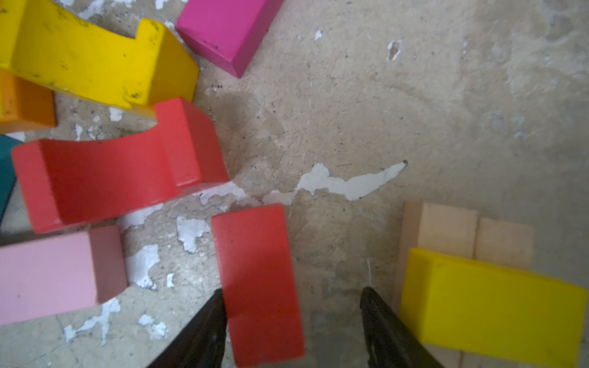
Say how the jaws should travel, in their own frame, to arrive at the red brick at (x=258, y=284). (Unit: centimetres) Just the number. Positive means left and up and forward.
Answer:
(1.4, 1.5, -0.3)
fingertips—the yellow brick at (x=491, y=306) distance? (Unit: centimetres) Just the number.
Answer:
7.3
